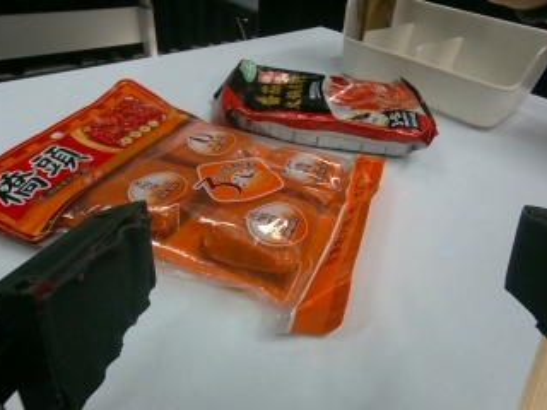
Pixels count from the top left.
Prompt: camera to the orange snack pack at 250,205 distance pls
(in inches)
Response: Approx. 8.9 in

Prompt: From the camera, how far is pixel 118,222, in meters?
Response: Approx. 0.081 m

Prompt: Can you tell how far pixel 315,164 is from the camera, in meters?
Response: Approx. 0.270 m

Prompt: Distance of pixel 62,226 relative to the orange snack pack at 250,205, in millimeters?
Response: Approx. 111 mm

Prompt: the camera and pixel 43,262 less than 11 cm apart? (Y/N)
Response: Y

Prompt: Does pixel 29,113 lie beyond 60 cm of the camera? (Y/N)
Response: N

